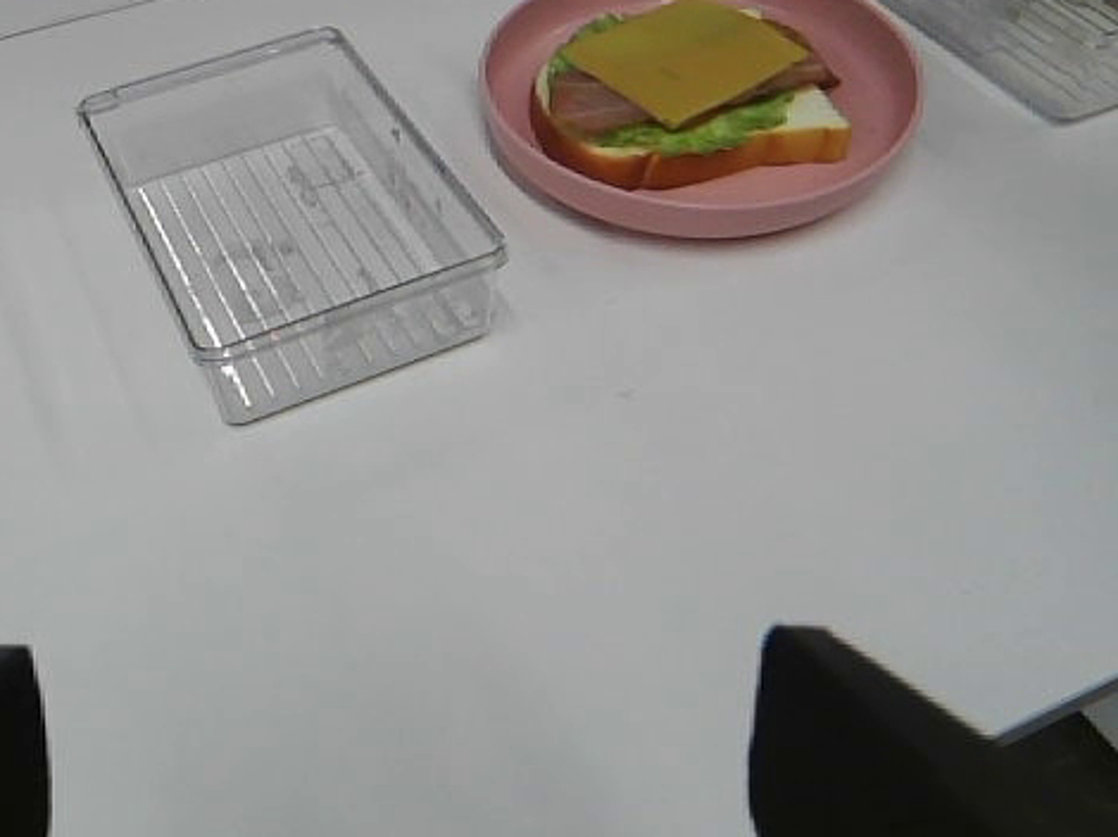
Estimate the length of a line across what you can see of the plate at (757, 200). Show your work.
True size: about 20.4 cm
Opposite edges: (484, 97), (919, 97)
Apparent size = 919 - 484 = 435 px
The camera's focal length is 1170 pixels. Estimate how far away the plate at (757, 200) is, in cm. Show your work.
Depth = focal length * true size / apparent size = 1170 * 20.4 / 435 = 54.9 cm
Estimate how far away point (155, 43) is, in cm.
66.6
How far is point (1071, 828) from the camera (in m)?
0.080
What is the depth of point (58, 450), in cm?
47.1
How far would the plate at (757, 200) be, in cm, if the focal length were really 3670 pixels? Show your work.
Depth = focal length * true size / apparent size = 3670 * 20.4 / 435 = 172.1 cm
